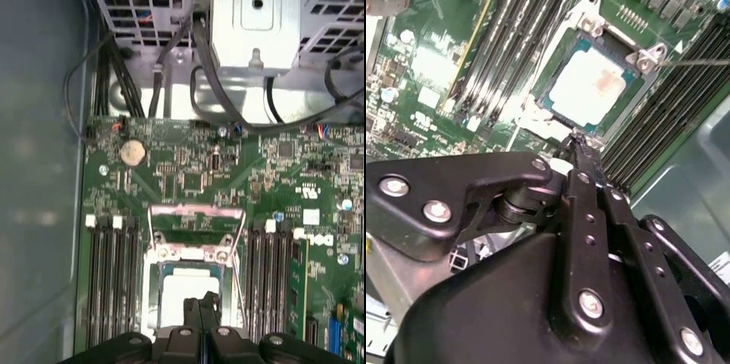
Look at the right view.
Q: In this picture, how far from the camera is the cpu near (x=593, y=84)?
[A] 513 mm
[B] 328 mm
[C] 804 mm
[D] 210 mm
A: D
Q: Quick one: is the cpu near (x=593, y=84) under 98 mm wide?
[A] Yes
[B] No
A: A
